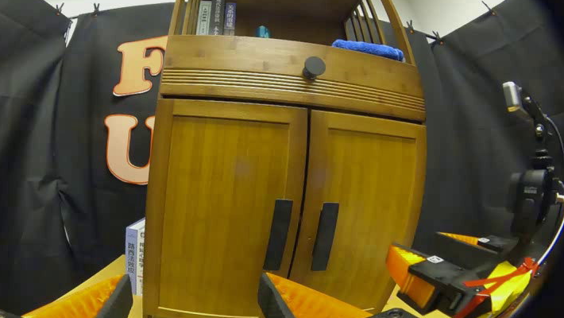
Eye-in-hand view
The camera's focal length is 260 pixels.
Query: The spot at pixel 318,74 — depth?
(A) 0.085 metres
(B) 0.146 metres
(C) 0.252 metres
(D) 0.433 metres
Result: D
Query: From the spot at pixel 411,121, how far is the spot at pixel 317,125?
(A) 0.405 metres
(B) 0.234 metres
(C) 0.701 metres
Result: B
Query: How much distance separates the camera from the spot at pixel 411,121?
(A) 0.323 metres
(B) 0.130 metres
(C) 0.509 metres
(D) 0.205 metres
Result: C
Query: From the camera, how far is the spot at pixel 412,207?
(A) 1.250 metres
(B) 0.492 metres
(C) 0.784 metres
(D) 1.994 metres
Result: B
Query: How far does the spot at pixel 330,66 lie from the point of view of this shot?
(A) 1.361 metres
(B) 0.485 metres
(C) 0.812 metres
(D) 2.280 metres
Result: B
